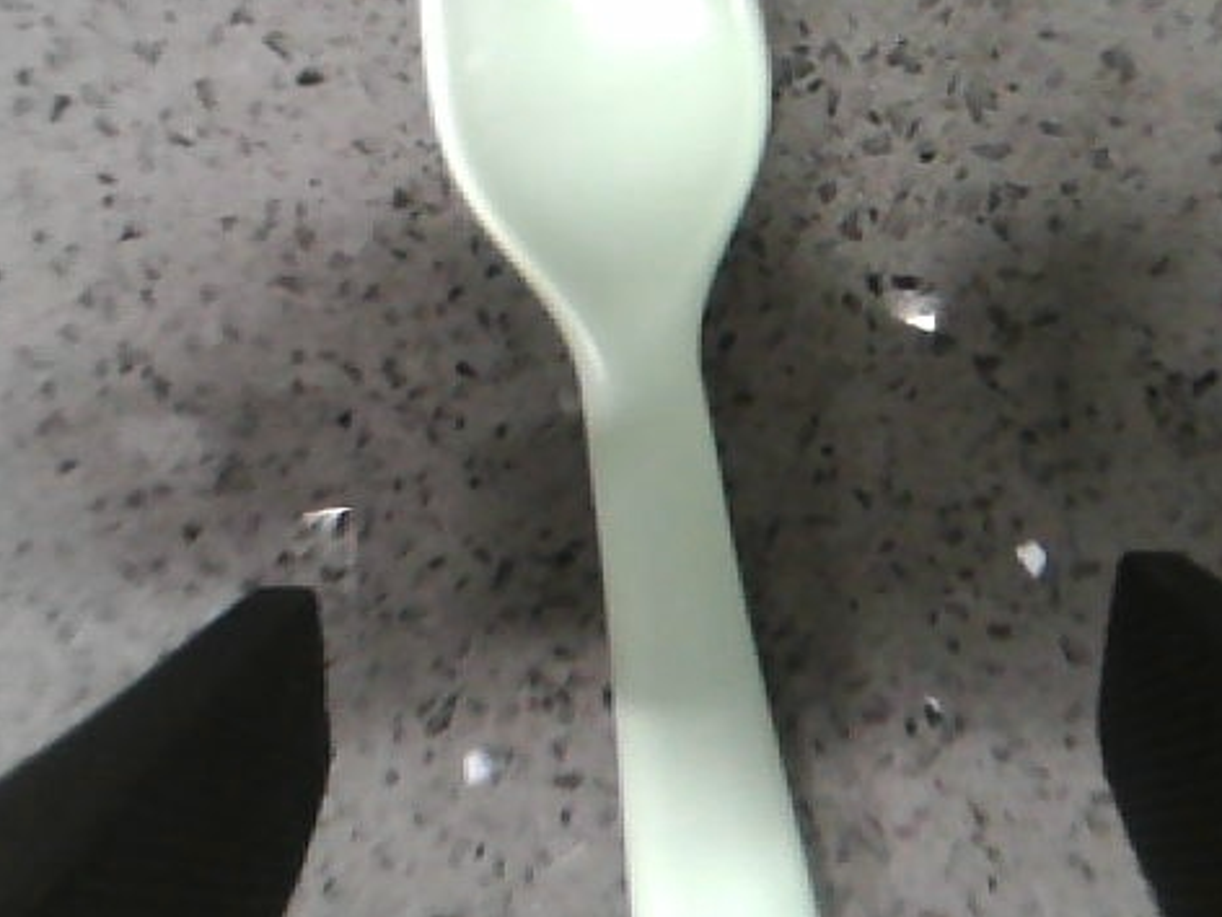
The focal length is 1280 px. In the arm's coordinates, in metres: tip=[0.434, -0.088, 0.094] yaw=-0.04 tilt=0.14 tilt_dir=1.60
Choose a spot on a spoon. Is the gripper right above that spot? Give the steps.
Spoon: pixel (591, 11)
Going straight down, the gripper lands at: (710, 600)
Gap right in the image ≈ -0.012 m
Gap up in the image ≈ 0.059 m
Image right, in the arm's axes = (cos(yaw), sin(yaw)) = (cos(-0.04), sin(-0.04)) = (0.999, -0.040)
Image up, in the arm's axes = (-sin(yaw), cos(yaw)) = (0.040, 0.999)
Move = gap right × image right + gap up × image up = -0.012 × (0.999, -0.040) + 0.059 × (0.040, 0.999) = (-0.010, 0.059) m
Goal = tip + move = (0.434, -0.088) + (-0.010, 0.059) = (0.424, -0.029) m
Length of the move = √((-0.010)² + 0.059²) = 0.060 m
Lined up (within 0.02 m)? 0.060 ≥ 0.02, so no
